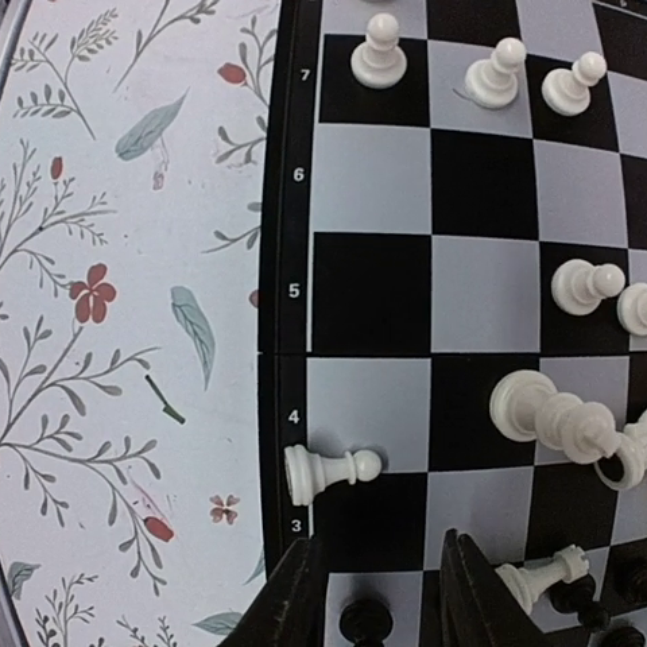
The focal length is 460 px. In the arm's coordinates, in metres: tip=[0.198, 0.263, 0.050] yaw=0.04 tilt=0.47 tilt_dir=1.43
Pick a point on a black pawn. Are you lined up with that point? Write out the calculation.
Black pawn: pixel (365, 622)
Going straight down, the gripper lands at: (372, 512)
Error right in the image: about -0.003 m
Error up in the image: about -0.034 m
Image right, in the arm's axes = (cos(yaw), sin(yaw)) = (cos(0.04), sin(0.04)) = (0.999, 0.040)
Image up, in the arm's axes = (-sin(yaw), cos(yaw)) = (-0.040, 0.999)
Move = error right * image right + error up * image up = -0.003 * (0.999, 0.040) + (-0.034) * (-0.040, 0.999) = (-0.002, -0.034) m
Target = tip + move = (0.198, 0.263) + (-0.002, -0.034) = (0.196, 0.229) m
Length of the move = sqrt((-0.002)^2 + (-0.034)^2) = 0.034 m
Lined up (within 0.02 m)? 0.034 >= 0.02, so no
